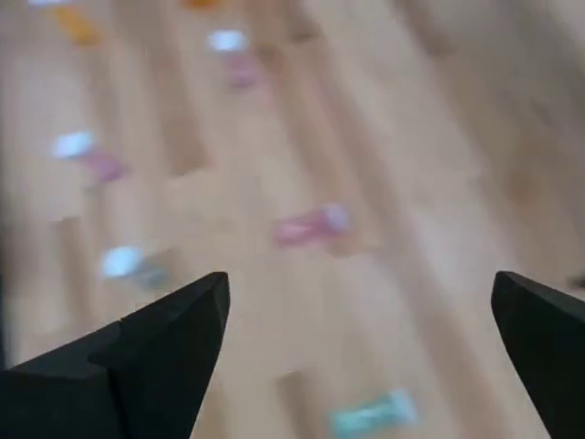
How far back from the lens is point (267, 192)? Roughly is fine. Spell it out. forty-one centimetres
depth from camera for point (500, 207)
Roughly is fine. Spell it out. thirty-six centimetres
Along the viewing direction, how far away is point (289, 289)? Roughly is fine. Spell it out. thirty-seven centimetres
